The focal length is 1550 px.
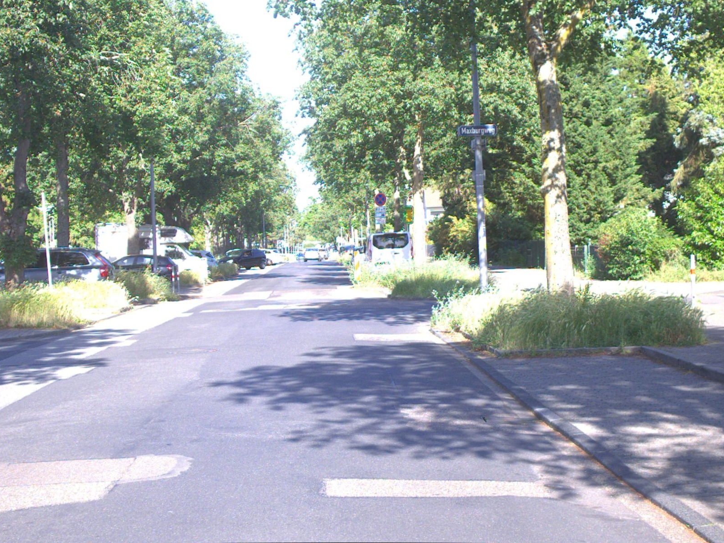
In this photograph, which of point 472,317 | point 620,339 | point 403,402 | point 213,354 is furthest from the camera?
point 472,317

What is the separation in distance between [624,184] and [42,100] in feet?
85.8

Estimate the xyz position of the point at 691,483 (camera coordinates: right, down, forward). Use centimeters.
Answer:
(210, 134, 990)

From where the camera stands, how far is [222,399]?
1528 cm

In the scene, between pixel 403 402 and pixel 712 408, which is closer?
pixel 712 408

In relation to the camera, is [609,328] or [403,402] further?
[609,328]

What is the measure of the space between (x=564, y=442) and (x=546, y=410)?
1939mm

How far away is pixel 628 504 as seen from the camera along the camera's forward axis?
936 cm

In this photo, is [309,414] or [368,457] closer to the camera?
[368,457]

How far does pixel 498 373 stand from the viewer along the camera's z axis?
18.4 m

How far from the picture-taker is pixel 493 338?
21.3 meters

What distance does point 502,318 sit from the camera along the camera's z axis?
2276 cm

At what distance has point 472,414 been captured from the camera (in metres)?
14.1

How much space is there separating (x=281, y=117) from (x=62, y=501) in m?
58.0

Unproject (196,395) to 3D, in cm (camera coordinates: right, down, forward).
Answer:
(-168, 124, 1568)

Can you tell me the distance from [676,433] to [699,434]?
0.20 meters

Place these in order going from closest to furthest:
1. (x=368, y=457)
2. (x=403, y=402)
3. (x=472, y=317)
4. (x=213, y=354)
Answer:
(x=368, y=457), (x=403, y=402), (x=213, y=354), (x=472, y=317)

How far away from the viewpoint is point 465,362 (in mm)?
19871

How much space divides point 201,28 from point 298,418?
5252 cm

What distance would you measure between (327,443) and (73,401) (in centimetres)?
456

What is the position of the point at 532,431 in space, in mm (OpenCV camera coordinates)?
(1441, 1341, 13125)

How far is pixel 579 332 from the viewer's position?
20.0 meters

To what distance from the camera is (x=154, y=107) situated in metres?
40.1
